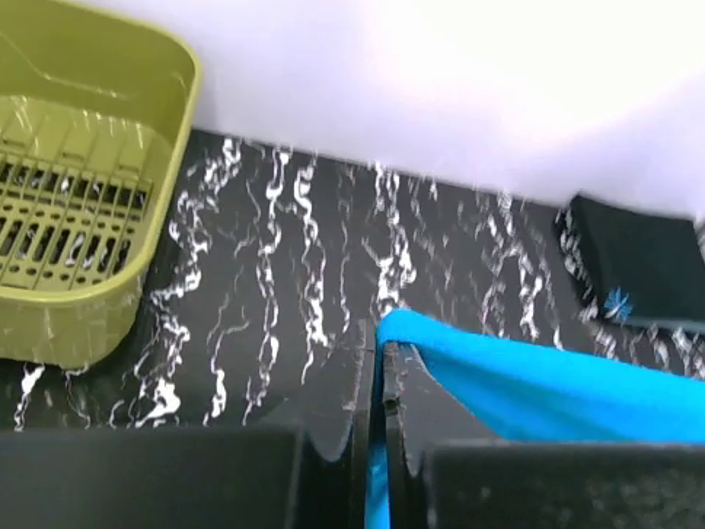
Input: What's the camera depth reading for the spot at pixel <565, 128>? Report lengths in centimetres. Tell me briefly.
Output: Its depth is about 84.9 cm.
Input: depth from camera for the spot at pixel <44, 255>
Report lengths in centimetres. Tell me briefly.
Output: 61.8 cm or so.
Input: depth from camera for the spot at pixel <102, 101>
Report lengths in centimetres. Tell me briefly.
Output: About 73.3 cm.
Input: The spot at pixel <194, 274> closer than 30 cm to the lens? Answer yes or no.
Output: No.
Input: How far does the camera sit from the spot at pixel <466, 220>? Report lengths in centimetres. Tell me briefly.
Output: Depth: 88.7 cm.
Input: Looking at this photo, what's the depth of the spot at pixel <54, 35>? Report lengths in centimetres. Tell me briefly.
Output: It's 66.8 cm away.
